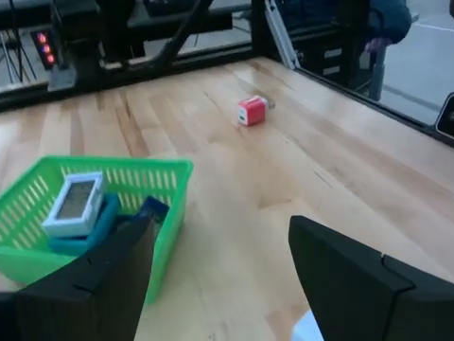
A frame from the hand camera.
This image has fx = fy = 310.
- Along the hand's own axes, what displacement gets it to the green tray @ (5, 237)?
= 16.2 cm left; 7.5 cm down; 11.3 cm forward
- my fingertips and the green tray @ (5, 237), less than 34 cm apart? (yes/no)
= yes
